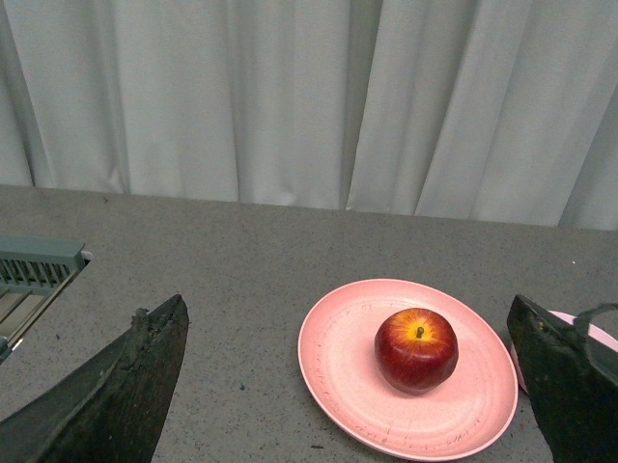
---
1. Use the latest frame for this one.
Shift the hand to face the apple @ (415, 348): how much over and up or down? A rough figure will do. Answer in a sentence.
I'd say 9 centimetres to the right and 20 centimetres down.
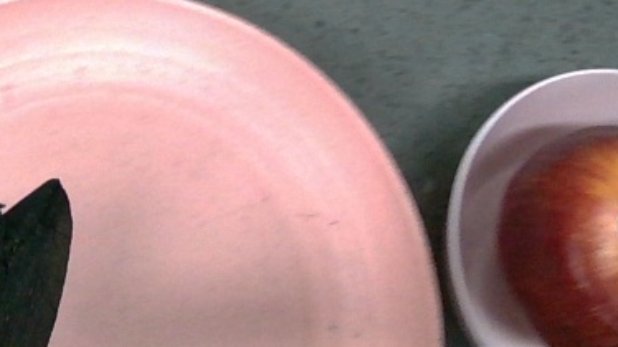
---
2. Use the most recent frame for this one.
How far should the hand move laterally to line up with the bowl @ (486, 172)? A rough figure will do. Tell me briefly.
Around 6 centimetres to the right.
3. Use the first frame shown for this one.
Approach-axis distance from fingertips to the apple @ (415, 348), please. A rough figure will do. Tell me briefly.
18 centimetres or so.
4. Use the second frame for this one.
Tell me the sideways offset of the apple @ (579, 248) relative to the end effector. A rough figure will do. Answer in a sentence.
It comes to 7 centimetres to the right.
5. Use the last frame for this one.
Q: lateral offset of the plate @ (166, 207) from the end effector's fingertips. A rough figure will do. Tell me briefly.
Something like 5 centimetres to the left.
